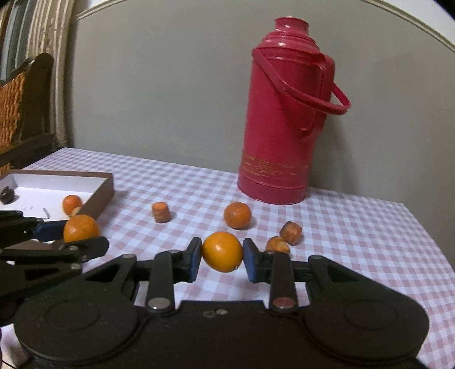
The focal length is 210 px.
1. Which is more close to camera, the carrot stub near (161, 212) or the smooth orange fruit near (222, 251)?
smooth orange fruit
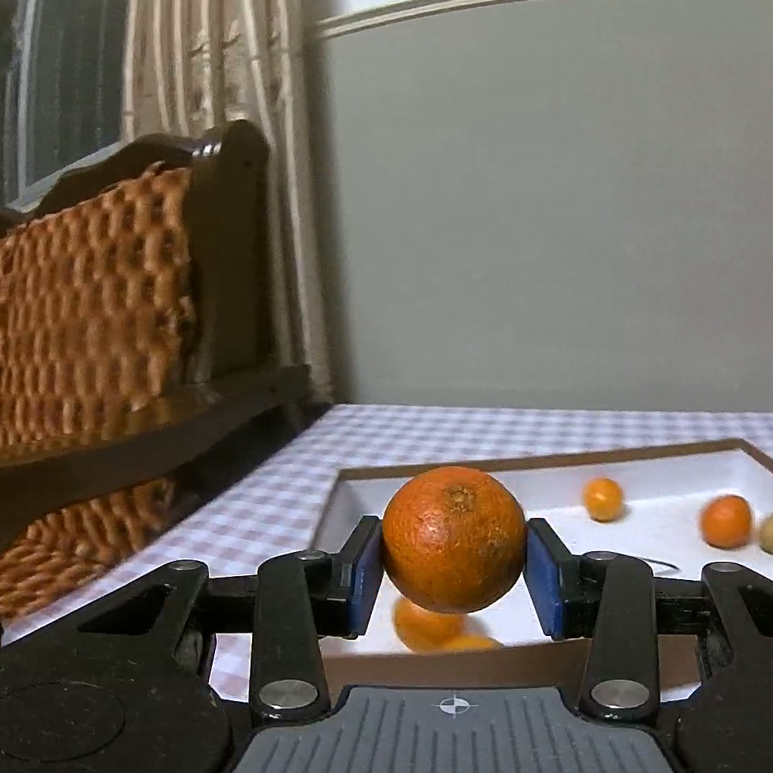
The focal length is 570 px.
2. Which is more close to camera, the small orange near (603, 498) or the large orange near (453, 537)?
large orange
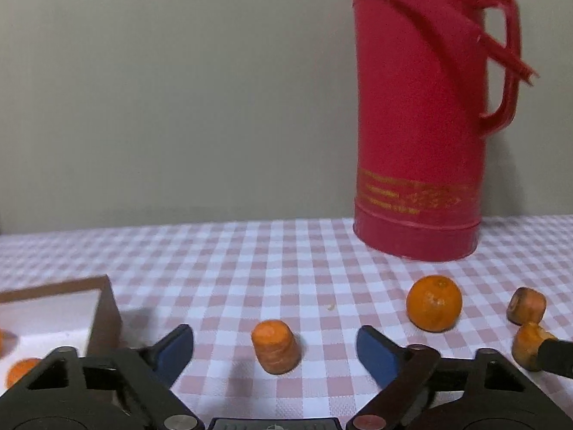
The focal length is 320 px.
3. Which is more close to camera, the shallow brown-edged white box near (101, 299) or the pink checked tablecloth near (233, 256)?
shallow brown-edged white box
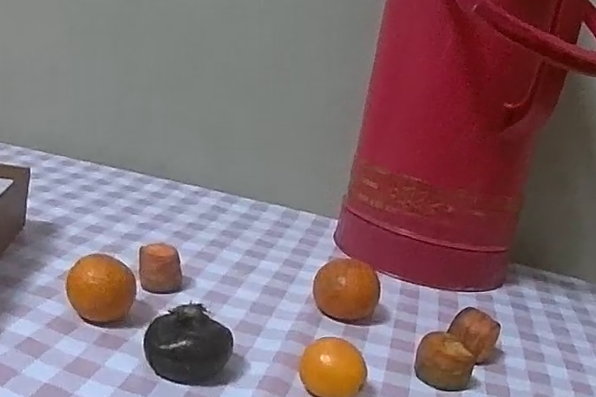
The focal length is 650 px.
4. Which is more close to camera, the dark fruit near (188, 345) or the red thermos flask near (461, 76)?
dark fruit
